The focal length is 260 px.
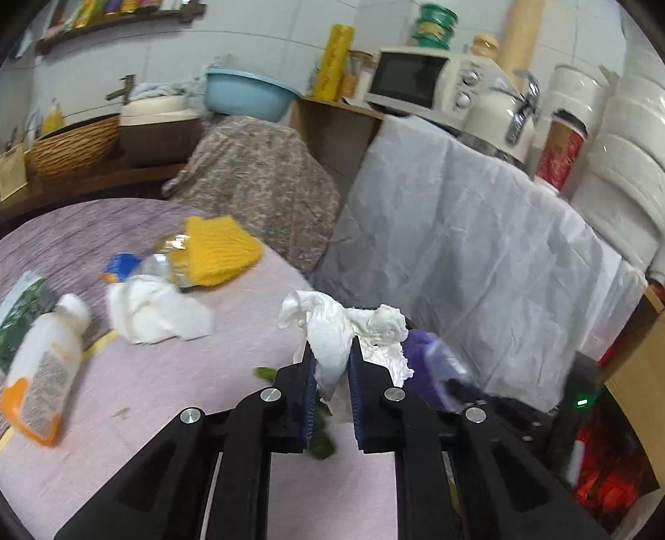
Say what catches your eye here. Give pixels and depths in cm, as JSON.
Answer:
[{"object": "white tissue wad", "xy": [332, 333], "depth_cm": 11.3}]

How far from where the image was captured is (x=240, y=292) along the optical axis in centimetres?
28.3

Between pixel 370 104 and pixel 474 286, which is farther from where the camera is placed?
pixel 370 104

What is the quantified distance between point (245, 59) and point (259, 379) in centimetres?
117.9

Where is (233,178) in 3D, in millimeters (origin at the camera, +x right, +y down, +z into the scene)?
(-281, -262, 685)

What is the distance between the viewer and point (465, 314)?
1.561 feet

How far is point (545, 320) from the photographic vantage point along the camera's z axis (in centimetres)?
34.3

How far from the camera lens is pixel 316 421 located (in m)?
0.180

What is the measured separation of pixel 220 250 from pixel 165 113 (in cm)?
49.8

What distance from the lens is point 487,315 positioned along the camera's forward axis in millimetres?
432

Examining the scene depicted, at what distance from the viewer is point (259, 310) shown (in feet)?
0.884

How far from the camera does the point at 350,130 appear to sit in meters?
1.018

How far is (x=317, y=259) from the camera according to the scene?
1.058m

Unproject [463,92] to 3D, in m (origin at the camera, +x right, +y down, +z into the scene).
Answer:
(0.338, -0.464, 0.504)

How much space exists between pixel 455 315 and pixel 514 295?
13.7 centimetres

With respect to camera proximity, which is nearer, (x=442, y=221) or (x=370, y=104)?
(x=442, y=221)

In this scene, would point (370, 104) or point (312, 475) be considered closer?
point (312, 475)

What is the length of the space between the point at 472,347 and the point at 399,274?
256 mm
